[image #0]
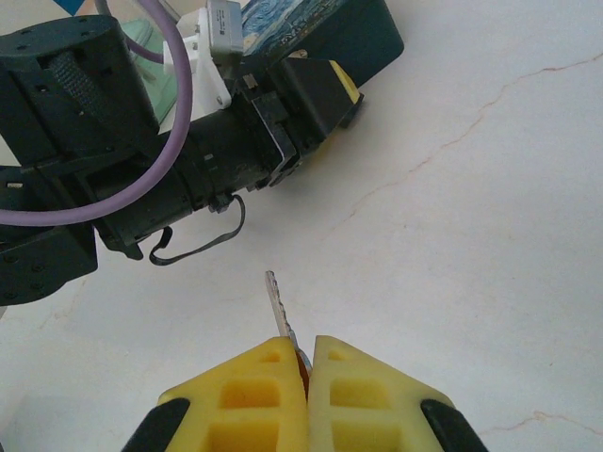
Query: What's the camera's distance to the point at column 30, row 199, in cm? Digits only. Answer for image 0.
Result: 19.7
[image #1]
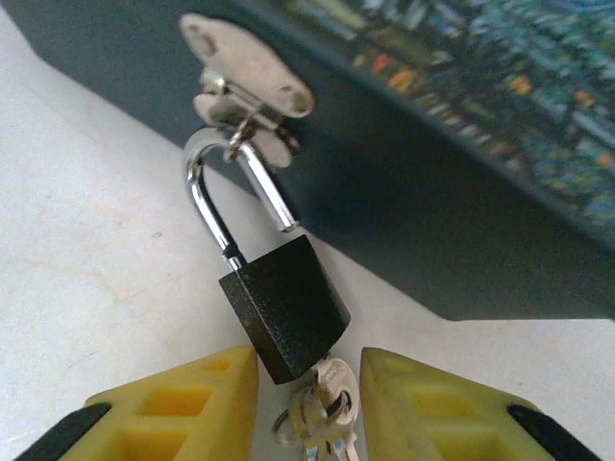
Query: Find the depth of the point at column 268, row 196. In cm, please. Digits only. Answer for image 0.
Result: 34.5
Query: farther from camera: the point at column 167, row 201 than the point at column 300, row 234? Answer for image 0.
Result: nope
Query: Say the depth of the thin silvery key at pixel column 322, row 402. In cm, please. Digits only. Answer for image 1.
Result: 8.9
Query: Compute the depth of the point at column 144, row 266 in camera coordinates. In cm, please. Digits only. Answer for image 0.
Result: 41.1
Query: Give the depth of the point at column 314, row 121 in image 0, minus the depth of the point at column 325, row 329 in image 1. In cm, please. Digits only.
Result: 15.6
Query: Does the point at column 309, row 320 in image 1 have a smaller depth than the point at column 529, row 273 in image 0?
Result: yep
